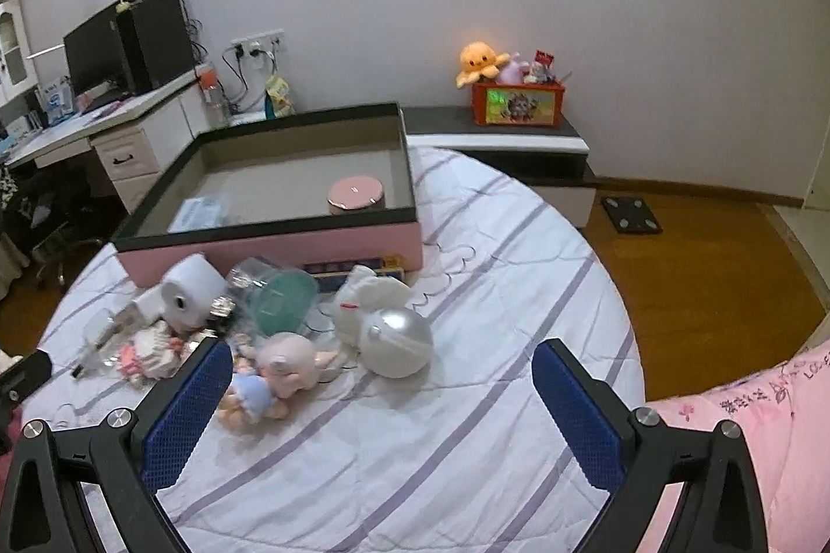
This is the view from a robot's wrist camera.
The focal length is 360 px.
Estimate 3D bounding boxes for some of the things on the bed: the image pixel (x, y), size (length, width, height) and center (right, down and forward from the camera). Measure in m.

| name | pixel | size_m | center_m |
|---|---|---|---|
| silver ball | [396, 343] | [0.040, 0.031, 0.039] | [-0.010, 0.044, 0.211] |

